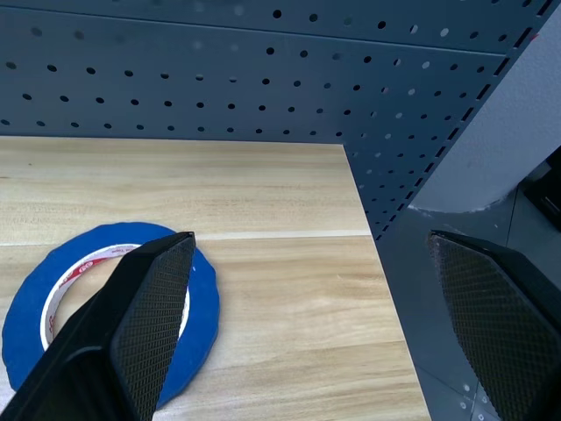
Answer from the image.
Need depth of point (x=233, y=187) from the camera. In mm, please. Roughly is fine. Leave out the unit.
267
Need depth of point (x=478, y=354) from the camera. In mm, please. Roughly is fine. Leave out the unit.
78
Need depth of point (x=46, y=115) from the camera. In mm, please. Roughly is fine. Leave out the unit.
263
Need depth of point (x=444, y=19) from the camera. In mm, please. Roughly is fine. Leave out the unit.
243
